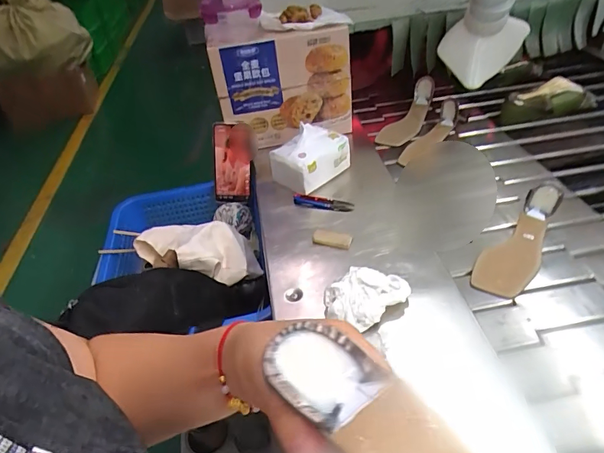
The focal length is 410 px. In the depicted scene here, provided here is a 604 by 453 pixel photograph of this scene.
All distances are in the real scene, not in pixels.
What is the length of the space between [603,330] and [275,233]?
0.47 metres

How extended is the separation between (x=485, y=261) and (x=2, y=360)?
2.029ft

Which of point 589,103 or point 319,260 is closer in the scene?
point 319,260

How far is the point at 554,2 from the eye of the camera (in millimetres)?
1047

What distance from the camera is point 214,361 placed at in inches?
10.98

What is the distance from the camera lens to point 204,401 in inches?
11.49

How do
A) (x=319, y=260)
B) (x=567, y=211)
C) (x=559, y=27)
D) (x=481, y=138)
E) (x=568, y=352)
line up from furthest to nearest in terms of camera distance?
(x=559, y=27) → (x=481, y=138) → (x=567, y=211) → (x=319, y=260) → (x=568, y=352)

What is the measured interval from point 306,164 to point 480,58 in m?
0.47

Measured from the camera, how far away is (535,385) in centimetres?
47.7

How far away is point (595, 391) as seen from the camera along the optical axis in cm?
46.9

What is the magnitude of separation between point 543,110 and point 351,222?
642 millimetres

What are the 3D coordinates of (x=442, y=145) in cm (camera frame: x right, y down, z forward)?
(32.5, -18.6, 94.8)

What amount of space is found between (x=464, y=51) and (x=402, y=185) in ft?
1.08

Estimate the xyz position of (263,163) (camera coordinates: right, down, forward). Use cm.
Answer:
(-8.5, -13.8, 90.0)

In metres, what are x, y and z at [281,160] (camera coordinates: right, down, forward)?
(-0.036, -0.116, 0.723)

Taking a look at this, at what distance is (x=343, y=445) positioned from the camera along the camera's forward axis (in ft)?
0.55

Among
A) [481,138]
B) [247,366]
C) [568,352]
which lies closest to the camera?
[247,366]

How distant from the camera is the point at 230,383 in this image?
0.28m

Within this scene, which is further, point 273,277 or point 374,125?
point 374,125

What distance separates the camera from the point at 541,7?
105.5 cm

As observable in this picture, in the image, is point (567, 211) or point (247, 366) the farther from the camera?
point (567, 211)

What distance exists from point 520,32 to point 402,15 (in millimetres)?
280

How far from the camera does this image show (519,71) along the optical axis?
3.789ft
